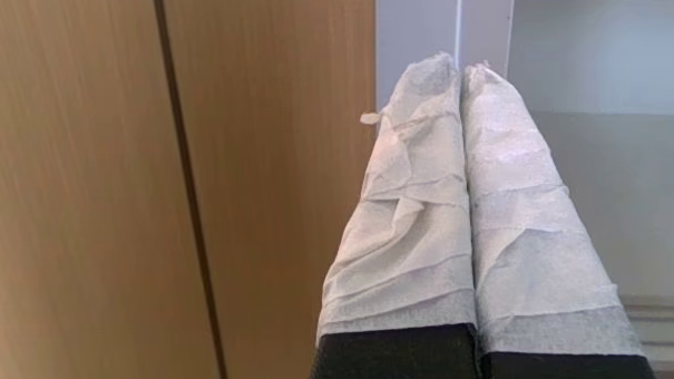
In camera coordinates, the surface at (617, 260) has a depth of 39.4in.
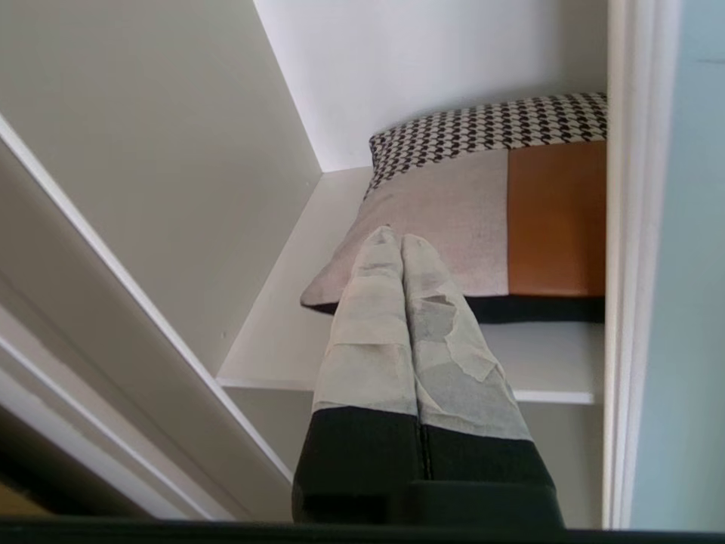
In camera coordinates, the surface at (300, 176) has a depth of 30.2in.
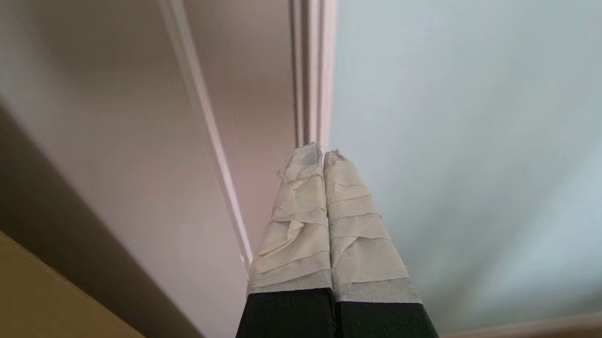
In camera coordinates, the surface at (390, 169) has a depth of 15.6in.
